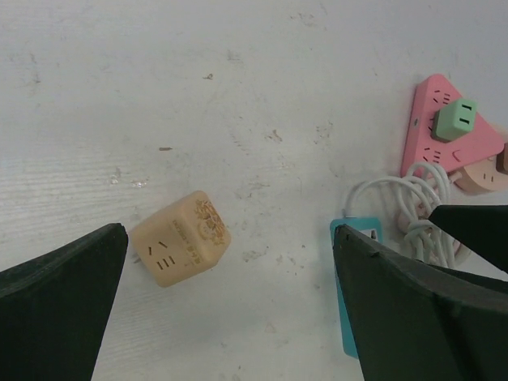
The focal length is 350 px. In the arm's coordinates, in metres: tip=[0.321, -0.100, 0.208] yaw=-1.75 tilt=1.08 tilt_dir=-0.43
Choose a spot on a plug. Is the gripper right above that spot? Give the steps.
Plug: pixel (181, 237)
Where the gripper would land: (162, 234)
Error right in the image ~ 0.014 m
Error up in the image ~ -0.003 m
Image right, in the arm's axes = (cos(yaw), sin(yaw)) = (cos(-1.75), sin(-1.75)) = (-0.178, -0.984)
Image up, in the arm's axes = (-sin(yaw), cos(yaw)) = (0.984, -0.178)
Move = error right * image right + error up * image up = 0.014 * (-0.178, -0.984) + (-0.003) * (0.984, -0.178) = (-0.005, -0.013) m
Target = tip + move = (0.321, -0.100) + (-0.005, -0.013) = (0.316, -0.113) m
Length of the move = sqrt((-0.005)**2 + (-0.013)**2) = 0.014 m
Lined up (within 0.02 m)? 0.014 < 0.02, so yes
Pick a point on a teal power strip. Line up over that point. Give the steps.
Teal power strip: pixel (369, 223)
Where the gripper would land: (162, 234)
Error right in the image ~ 0.244 m
Error up in the image ~ 0.016 m
Image right, in the arm's axes = (cos(yaw), sin(yaw)) = (cos(-1.75), sin(-1.75)) = (-0.178, -0.984)
Image up, in the arm's axes = (-sin(yaw), cos(yaw)) = (0.984, -0.178)
Move = error right * image right + error up * image up = 0.244 * (-0.178, -0.984) + 0.016 * (0.984, -0.178) = (-0.028, -0.243) m
Target = tip + move = (0.321, -0.100) + (-0.028, -0.243) = (0.293, -0.343) m
Length of the move = sqrt((-0.028)**2 + (-0.243)**2) = 0.245 m
Lined up before moving (within 0.02 m)? 0.245 >= 0.02, so no
